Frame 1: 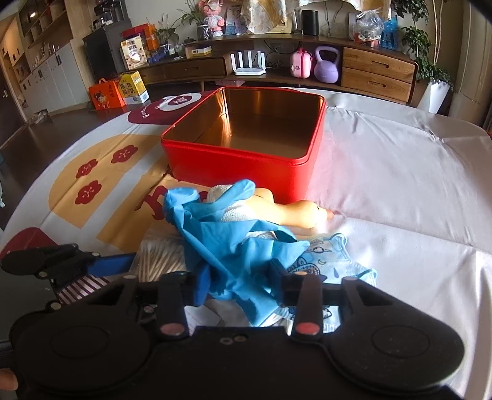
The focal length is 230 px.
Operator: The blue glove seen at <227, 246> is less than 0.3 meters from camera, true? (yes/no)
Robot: Yes.
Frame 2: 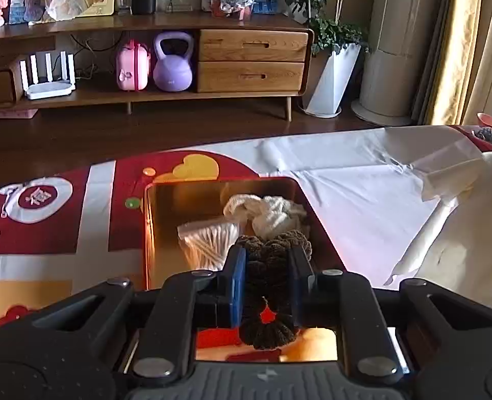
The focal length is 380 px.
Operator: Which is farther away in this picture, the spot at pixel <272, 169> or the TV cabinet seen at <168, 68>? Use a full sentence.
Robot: Of the pair the spot at pixel <272, 169> and the TV cabinet seen at <168, 68>, the one farther out is the TV cabinet seen at <168, 68>.
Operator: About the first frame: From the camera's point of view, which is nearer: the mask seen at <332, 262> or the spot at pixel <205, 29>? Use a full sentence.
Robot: Comparing the mask seen at <332, 262> with the spot at pixel <205, 29>, the nearer to the camera is the mask seen at <332, 262>.
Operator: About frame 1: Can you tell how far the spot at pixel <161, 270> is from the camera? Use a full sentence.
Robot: The spot at pixel <161, 270> sits 0.177 meters from the camera.
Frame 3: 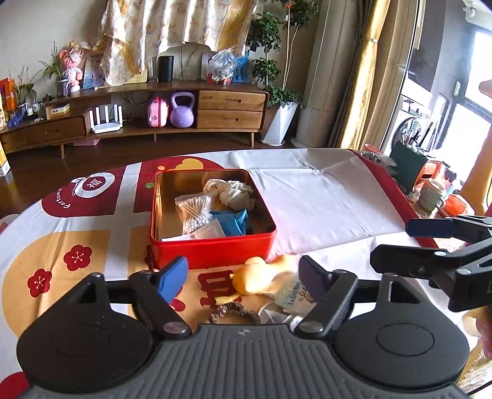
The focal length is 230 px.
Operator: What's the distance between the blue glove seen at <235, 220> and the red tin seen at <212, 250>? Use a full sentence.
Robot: Between the blue glove seen at <235, 220> and the red tin seen at <212, 250>, the distance is 0.067 meters.
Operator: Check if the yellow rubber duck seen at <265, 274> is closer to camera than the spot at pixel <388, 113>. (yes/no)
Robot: Yes.
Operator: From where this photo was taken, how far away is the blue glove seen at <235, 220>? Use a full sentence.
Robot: The picture puts the blue glove seen at <235, 220> at a depth of 0.355 meters.
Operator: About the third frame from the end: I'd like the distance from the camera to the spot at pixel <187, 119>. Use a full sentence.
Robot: The distance between the lens and the spot at pixel <187, 119> is 0.300 meters.
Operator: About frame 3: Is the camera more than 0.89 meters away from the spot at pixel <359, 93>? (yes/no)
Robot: Yes.
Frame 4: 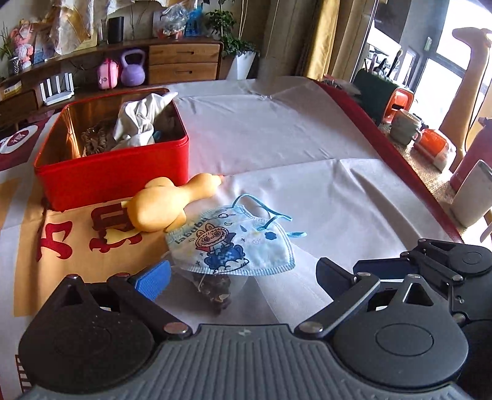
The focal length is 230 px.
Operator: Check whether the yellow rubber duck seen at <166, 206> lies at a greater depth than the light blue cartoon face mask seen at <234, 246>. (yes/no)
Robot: Yes.
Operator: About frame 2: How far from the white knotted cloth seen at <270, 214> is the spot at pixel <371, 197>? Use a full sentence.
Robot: The distance of the spot at pixel <371, 197> from the white knotted cloth seen at <270, 214> is about 0.203 meters.
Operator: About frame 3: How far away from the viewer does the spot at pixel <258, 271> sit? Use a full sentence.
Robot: The distance from the camera to the spot at pixel <258, 271> is 0.301 meters.
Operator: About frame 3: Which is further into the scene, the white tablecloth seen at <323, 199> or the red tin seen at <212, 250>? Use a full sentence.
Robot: Ranking the white tablecloth seen at <323, 199> and the red tin seen at <212, 250> by depth, the farther comes out as the white tablecloth.
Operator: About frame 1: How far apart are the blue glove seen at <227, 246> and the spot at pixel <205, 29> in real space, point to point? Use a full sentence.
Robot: As the crow flies, the blue glove seen at <227, 246> to the spot at pixel <205, 29> is 1.888 meters.
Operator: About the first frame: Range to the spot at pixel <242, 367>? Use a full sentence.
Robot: Along the camera's viewing axis, the spot at pixel <242, 367> is 0.044 meters out.
